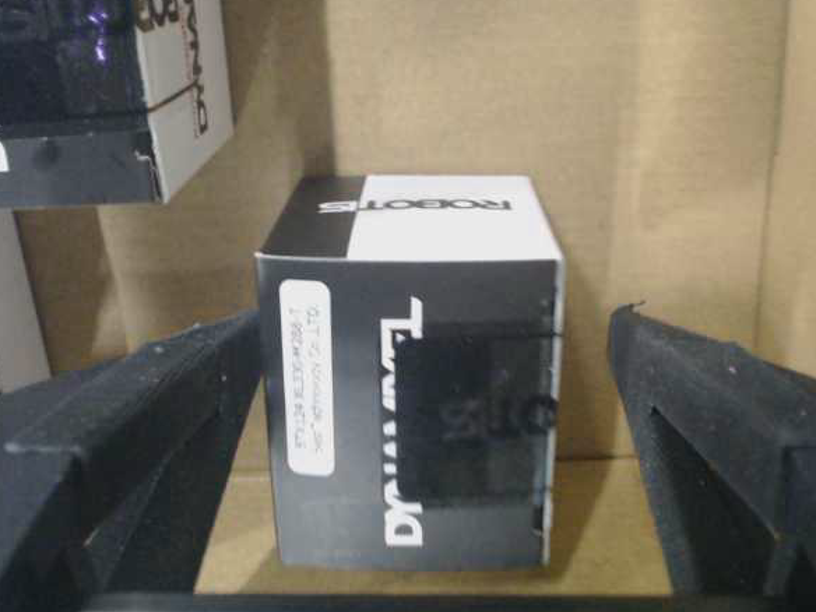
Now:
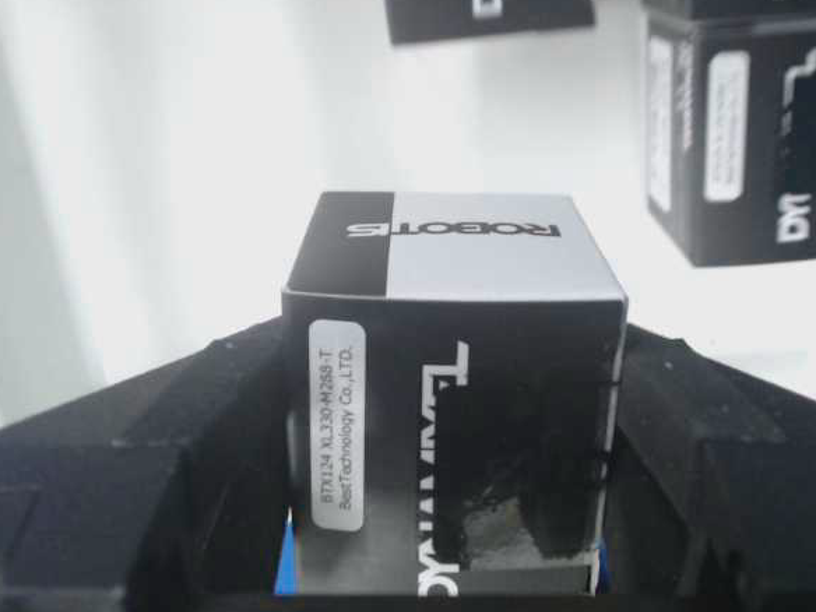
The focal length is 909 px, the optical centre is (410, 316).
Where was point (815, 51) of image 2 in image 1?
out of view
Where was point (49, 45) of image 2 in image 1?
out of view
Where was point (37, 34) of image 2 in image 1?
out of view
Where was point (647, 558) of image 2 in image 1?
on the gripper
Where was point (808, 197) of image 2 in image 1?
out of view
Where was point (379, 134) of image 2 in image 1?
out of view
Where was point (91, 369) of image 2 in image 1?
out of view
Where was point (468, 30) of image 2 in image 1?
out of view
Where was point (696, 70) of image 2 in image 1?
out of view
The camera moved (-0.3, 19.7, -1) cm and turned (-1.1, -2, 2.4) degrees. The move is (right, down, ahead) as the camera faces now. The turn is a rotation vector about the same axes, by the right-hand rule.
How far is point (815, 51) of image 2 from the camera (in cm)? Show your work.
Same point in image 1: out of view, so can't triangulate
Estimated depth ≈ 20.2 cm
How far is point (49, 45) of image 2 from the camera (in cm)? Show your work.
Same point in image 1: out of view, so can't triangulate
Estimated depth ≈ 26.2 cm
